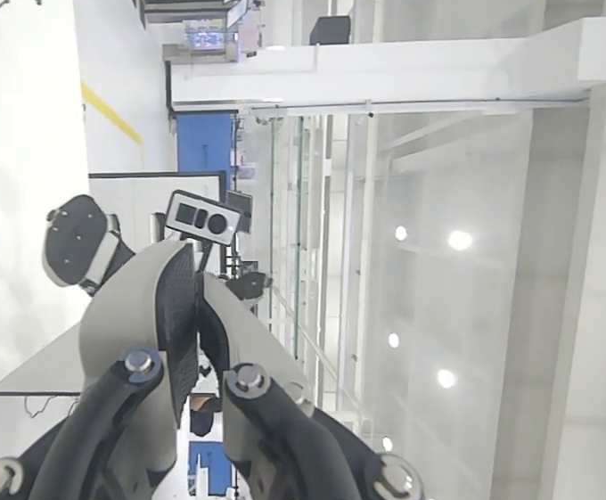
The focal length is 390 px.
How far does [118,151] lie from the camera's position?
6.826 ft

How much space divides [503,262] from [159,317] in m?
3.386

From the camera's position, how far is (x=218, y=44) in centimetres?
280.7

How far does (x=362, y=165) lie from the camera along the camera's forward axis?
14.287ft

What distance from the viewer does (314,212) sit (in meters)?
4.449

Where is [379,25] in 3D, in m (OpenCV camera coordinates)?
(0.594, -2.002, 3.868)

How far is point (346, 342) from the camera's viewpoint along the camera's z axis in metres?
4.488

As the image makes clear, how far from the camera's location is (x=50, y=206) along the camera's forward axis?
410 mm

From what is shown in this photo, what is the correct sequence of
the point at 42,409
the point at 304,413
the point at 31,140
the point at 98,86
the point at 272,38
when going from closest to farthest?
the point at 304,413
the point at 31,140
the point at 42,409
the point at 98,86
the point at 272,38

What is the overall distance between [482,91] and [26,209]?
3.176 meters

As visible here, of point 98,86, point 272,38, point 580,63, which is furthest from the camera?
point 272,38

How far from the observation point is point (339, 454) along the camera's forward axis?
0.250 feet

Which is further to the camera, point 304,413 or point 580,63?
point 580,63

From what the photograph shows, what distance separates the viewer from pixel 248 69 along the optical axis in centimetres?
280.9

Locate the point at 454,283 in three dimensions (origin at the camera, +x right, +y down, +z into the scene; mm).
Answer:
(1083, 265, 3584)

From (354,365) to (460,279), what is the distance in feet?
4.995

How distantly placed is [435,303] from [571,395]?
42.51 inches

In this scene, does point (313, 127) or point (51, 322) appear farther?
point (313, 127)

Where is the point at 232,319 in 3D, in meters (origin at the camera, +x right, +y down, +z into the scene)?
(-0.020, 0.019, 0.106)

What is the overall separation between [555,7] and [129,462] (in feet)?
11.660

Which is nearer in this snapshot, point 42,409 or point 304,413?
point 304,413

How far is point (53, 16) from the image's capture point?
0.437 metres
